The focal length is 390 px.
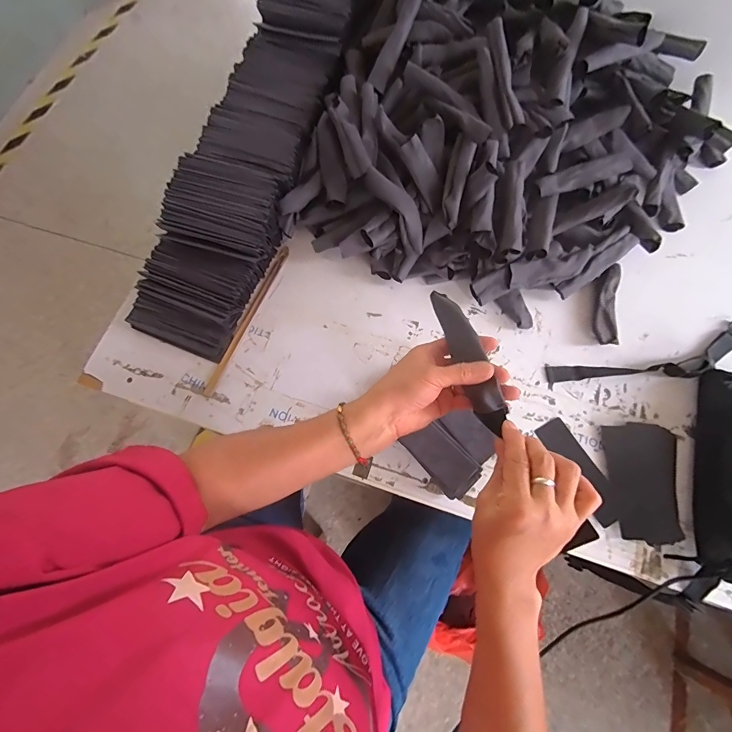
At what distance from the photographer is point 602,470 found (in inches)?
21.23

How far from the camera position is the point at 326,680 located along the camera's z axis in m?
0.293

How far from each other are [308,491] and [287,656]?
99.2 centimetres

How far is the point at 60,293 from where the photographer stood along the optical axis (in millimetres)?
1499

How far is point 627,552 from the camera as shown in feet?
1.685

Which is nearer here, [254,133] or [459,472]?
[459,472]

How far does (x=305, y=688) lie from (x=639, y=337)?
644mm

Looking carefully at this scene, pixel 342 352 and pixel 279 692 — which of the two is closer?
pixel 279 692

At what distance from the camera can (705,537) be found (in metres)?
0.499

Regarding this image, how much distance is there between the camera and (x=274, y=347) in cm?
59.2

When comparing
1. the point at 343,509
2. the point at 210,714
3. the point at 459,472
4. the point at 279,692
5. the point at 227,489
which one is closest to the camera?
the point at 210,714

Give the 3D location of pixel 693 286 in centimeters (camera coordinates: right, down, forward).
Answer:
(54.8, -13.4, 64.6)

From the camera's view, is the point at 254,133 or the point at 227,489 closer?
the point at 227,489

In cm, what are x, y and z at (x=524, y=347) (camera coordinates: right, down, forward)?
(24.7, -2.9, 60.2)

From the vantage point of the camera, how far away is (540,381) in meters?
0.584

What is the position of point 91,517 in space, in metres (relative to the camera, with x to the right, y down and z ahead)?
(-0.188, 0.103, 0.265)

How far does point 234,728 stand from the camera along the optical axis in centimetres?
22.4

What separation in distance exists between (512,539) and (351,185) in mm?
552

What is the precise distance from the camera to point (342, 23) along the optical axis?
0.654 meters

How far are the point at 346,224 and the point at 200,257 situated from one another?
0.747ft

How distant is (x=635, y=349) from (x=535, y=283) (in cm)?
18.5

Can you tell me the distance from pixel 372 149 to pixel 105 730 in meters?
0.687

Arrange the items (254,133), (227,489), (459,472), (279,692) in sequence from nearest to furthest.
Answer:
(279,692) < (227,489) < (459,472) < (254,133)
